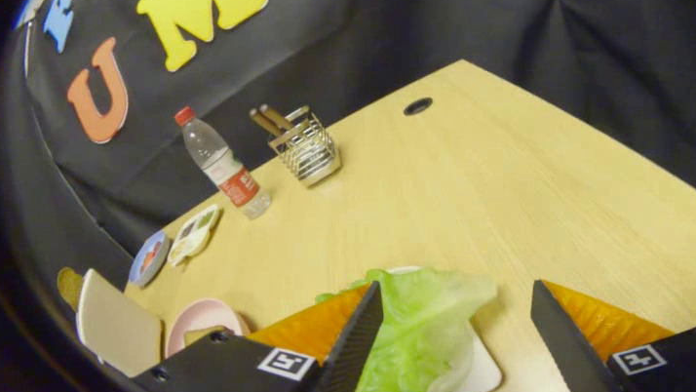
Q: the depth at the leafy greens at (417, 332) in centimeters? Round it.
A: 18 centimetres
Q: What's the distance to the table at (515, 200) from the camera position in centimeters? Round it.
A: 24 centimetres
Q: Quick one: the surface at (571, 30) or the white tray at (483, 377), which is farther out from the camera?
A: the surface at (571, 30)
Q: For the surface at (276, 124) and the surface at (562, 116), whose distance to the camera is larger?
A: the surface at (276, 124)
Q: Check whether the distance from the camera to the surface at (542, 215) exceeds 10 centimetres.
A: yep
Q: Is the surface at (534, 250) at a shallower depth than the surface at (472, 158)?
A: yep
Q: what is distance of the surface at (659, 132) to the camera
Use centimeters. Round it.
A: 46 centimetres
Q: What distance separates the table at (515, 200) from the white tray at (483, 377) in centimeters? Round it.
A: 17 centimetres
